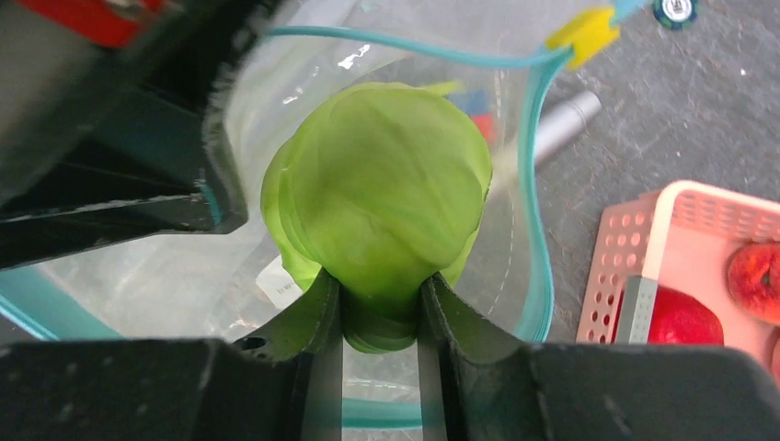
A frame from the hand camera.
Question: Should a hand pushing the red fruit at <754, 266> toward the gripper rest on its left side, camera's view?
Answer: no

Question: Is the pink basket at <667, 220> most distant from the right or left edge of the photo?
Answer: left

